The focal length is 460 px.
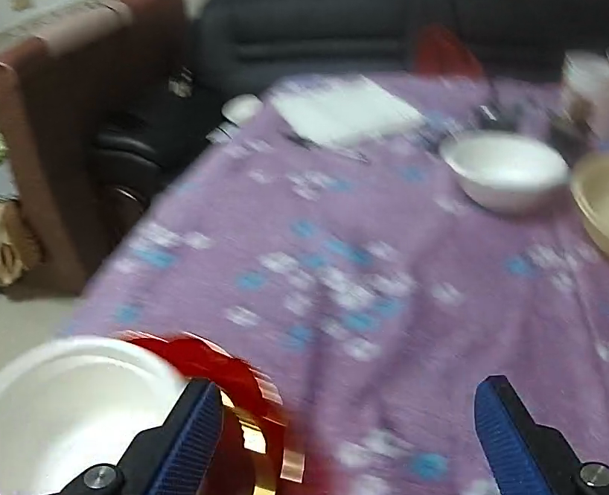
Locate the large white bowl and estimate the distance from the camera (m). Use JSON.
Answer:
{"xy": [65, 431], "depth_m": 0.221}

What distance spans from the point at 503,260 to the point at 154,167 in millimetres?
1153

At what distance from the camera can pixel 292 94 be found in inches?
29.25

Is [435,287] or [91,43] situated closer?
[435,287]

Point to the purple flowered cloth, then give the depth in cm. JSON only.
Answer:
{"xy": [445, 342], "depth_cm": 32.3}

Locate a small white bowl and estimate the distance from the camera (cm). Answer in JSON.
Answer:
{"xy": [505, 170], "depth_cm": 47.5}

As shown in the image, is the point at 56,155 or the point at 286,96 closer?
the point at 286,96

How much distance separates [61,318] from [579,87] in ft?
5.49

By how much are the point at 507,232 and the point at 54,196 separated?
1306 mm

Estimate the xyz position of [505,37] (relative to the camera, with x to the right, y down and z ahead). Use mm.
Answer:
(668, -726, 1342)

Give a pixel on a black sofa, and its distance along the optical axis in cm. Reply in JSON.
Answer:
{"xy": [408, 29], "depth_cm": 140.4}

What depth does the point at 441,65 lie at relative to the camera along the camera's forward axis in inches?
39.57

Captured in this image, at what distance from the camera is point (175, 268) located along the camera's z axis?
42.3cm

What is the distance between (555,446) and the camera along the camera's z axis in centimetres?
7.8

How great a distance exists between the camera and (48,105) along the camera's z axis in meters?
1.16

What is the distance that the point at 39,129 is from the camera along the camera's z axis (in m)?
1.16

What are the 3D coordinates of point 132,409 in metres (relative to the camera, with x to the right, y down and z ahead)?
(-0.093, 0.085, 0.223)

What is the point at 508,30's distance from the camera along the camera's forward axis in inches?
52.27

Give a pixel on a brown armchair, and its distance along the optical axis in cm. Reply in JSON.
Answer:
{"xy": [73, 126], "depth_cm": 128.0}

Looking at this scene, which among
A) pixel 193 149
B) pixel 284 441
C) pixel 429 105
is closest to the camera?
pixel 284 441

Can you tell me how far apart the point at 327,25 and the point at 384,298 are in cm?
136.1

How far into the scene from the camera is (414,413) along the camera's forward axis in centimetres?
28.0
